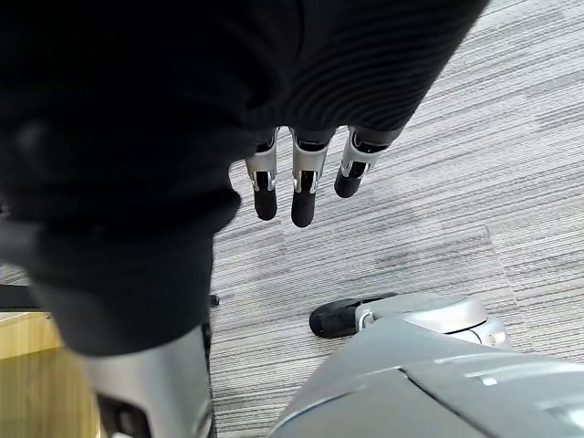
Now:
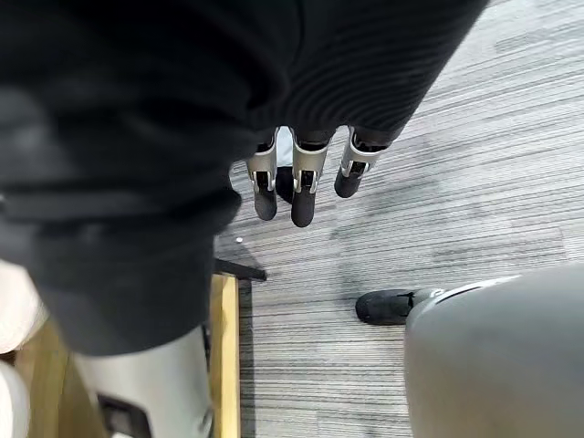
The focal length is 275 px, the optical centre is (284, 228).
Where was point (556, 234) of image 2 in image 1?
[483, 231]
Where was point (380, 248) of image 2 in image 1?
[327, 260]
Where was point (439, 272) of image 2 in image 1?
[383, 278]
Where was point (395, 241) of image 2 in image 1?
[340, 251]
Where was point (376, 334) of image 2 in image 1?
[331, 347]
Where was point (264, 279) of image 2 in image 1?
[215, 304]
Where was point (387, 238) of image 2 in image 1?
[332, 249]
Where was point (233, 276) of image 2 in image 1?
hidden
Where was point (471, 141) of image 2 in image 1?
[399, 150]
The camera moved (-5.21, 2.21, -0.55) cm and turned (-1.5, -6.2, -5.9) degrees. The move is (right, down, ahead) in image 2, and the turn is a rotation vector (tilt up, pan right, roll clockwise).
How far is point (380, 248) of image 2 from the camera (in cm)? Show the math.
In image 1: (327, 260)
Lens distortion: small
Without the rotation = (327, 260) rotated by (1.5, 6.2, 5.9) degrees = (355, 259)
Disparity in x = 355 − 380 = -25 px
Pixels from centre = 355 − 284 = 71 px
Depth = (focal length × move right − pixels from centre × move ahead) / disparity = (275 × (-5.21) − 71 × (-0.55)) / (-25) = (-1432.75 − (-39.05)) / (-25) = -1393.7 / (-25) = 55.7 cm
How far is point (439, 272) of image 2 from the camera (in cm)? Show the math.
In image 1: (383, 278)
Lens distortion: small
Without the rotation = (383, 278) rotated by (1.5, 6.2, 5.9) degrees = (412, 285)
Disparity in x = 412 − 439 = -27 px
Pixels from centre = 412 − 284 = 128 px
Depth = (focal length × move right − pixels from centre × move ahead) / disparity = (275 × (-5.21) − 128 × (-0.55)) / (-27) = (-1432.75 − (-70.4)) / (-27) = -1362.35 / (-27) = 50.5 cm
